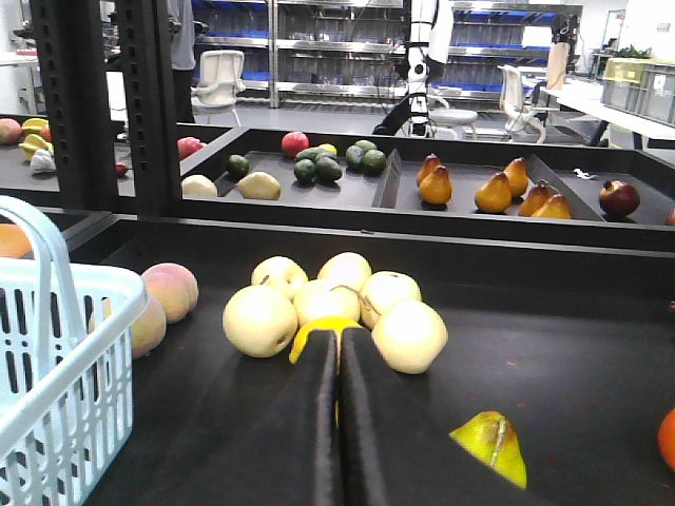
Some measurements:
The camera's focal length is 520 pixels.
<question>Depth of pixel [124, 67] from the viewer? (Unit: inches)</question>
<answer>Close to 30.6 inches.</answer>
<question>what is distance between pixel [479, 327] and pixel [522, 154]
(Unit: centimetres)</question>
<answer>roughly 97.2 centimetres</answer>
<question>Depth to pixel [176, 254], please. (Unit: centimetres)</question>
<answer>Its depth is about 84.3 centimetres.</answer>
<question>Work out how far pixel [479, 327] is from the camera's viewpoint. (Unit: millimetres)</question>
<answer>Depth: 694 millimetres.</answer>
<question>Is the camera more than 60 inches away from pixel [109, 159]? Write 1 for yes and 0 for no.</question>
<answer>0</answer>
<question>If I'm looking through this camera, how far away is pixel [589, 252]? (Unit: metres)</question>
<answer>Close to 0.776 metres.</answer>
